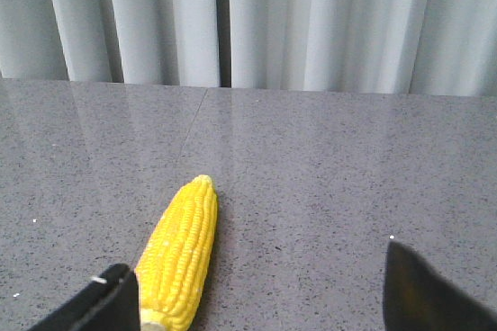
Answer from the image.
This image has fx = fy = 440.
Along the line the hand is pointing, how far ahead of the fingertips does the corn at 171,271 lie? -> 166 mm
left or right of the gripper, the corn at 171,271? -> left
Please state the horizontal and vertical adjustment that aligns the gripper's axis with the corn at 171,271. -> left 63 mm; down 102 mm
